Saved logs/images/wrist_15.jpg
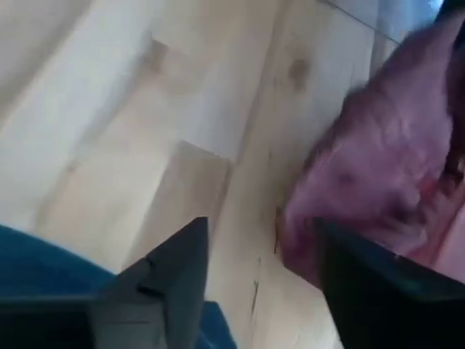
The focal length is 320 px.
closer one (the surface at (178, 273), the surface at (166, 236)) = surface at (178, 273)
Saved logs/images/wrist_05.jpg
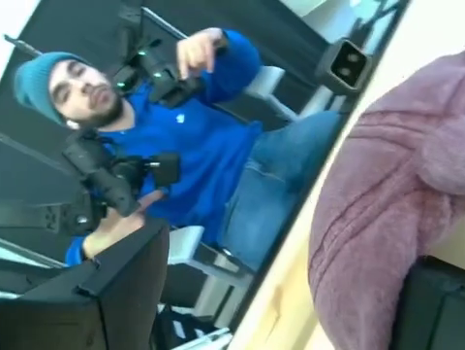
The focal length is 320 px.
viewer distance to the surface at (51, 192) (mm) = 2119
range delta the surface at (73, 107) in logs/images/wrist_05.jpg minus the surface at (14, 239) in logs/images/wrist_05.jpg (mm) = -1174
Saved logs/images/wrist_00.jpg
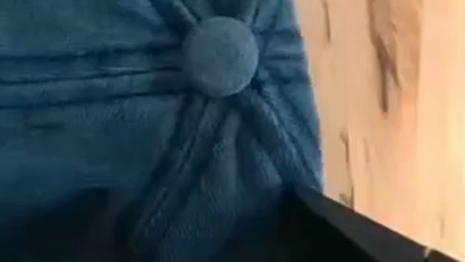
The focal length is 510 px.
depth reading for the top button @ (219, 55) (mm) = 107
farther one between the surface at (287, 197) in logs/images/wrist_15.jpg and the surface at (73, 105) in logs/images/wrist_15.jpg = surface at (287, 197) in logs/images/wrist_15.jpg
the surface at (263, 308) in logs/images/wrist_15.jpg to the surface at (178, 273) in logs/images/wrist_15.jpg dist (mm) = 130
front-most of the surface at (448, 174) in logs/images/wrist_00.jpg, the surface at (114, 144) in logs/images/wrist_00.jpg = surface at (114, 144) in logs/images/wrist_00.jpg
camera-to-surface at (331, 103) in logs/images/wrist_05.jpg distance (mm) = 2108
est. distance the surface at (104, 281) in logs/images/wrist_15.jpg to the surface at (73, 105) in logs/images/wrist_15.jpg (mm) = 102
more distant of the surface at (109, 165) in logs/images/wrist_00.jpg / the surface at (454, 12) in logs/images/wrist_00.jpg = surface at (454, 12) in logs/images/wrist_00.jpg
